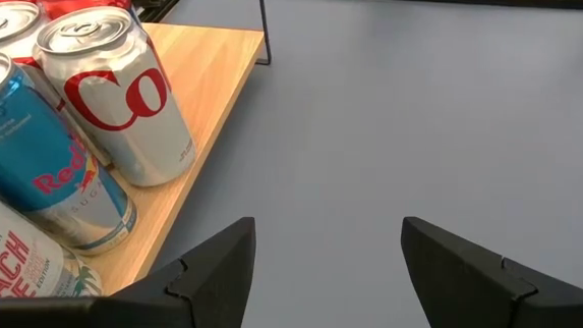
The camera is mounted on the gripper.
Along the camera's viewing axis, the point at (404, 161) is 32.8 centimeters out.
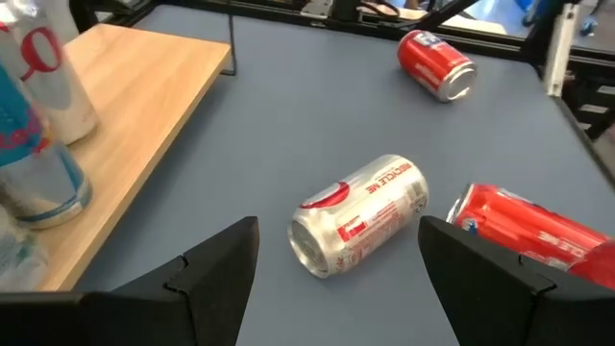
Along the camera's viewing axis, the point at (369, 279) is 26.4 centimeters out.
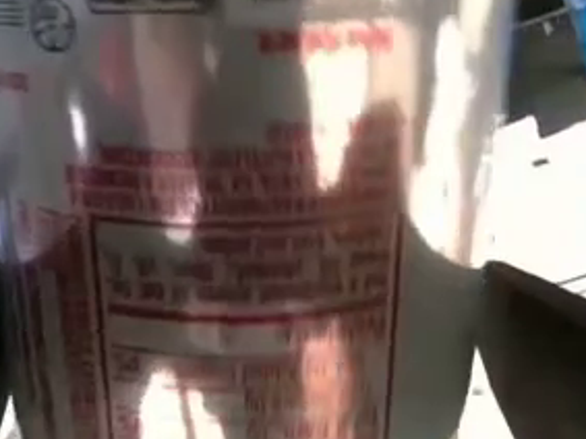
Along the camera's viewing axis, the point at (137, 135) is 6.9 centimeters out.
